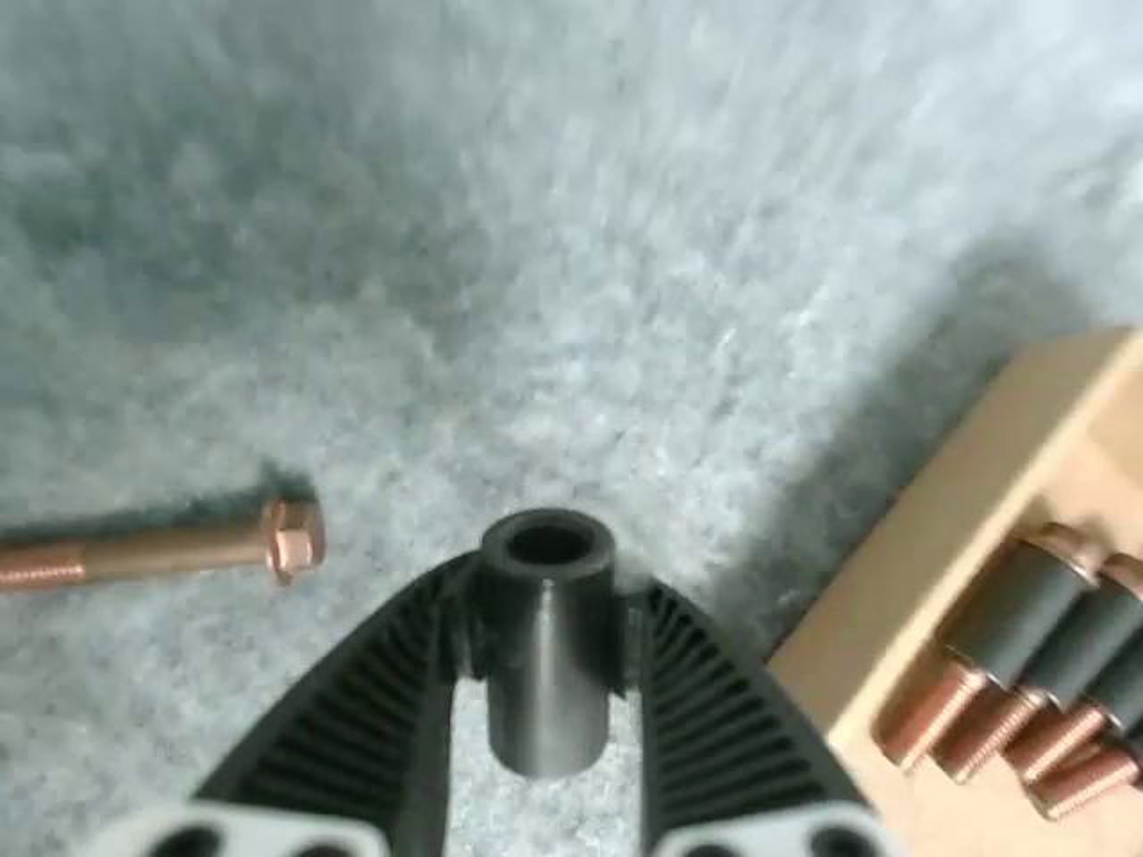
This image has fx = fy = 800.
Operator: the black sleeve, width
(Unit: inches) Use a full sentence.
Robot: In reality, the black sleeve is 0.9in wide.
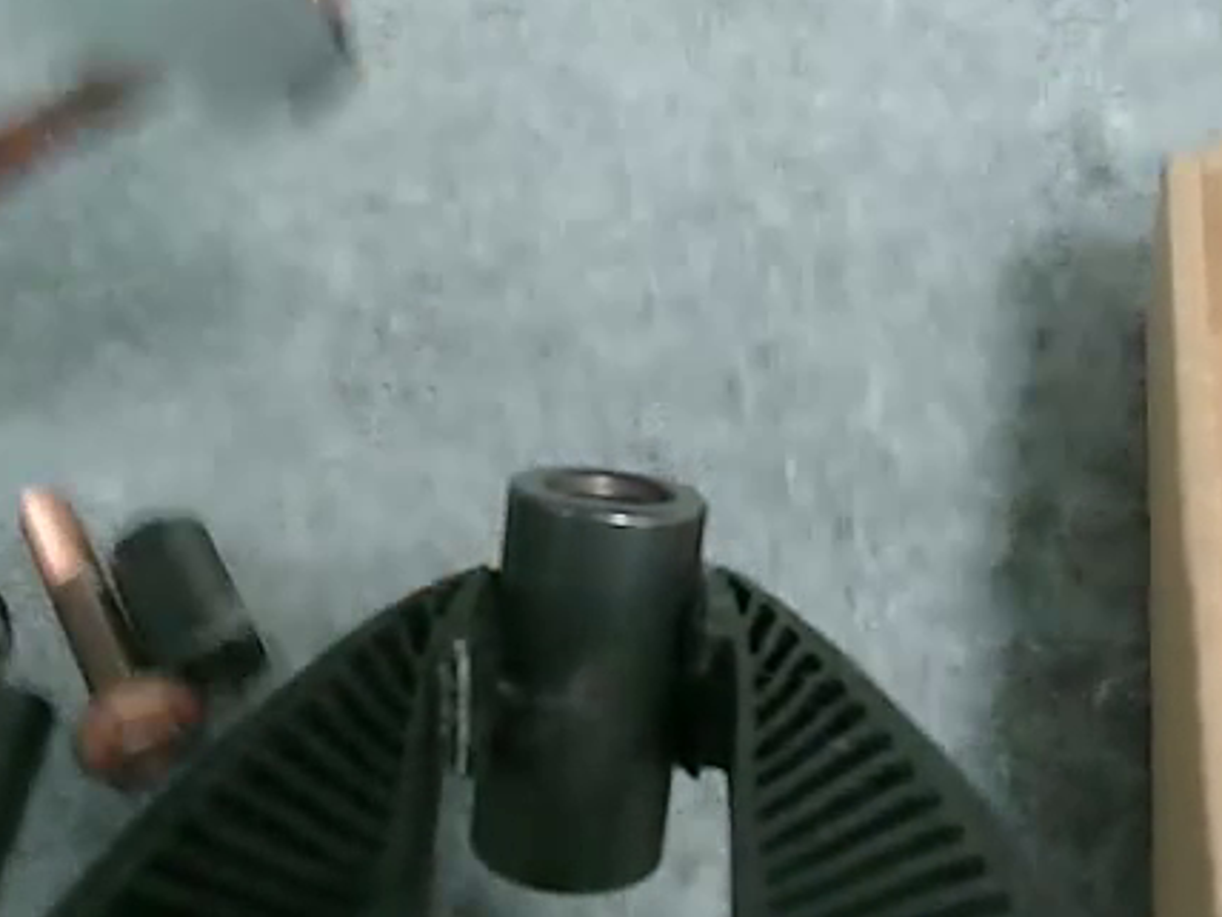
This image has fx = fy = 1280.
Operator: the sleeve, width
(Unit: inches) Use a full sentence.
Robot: In reality, the sleeve is 0.7in wide.
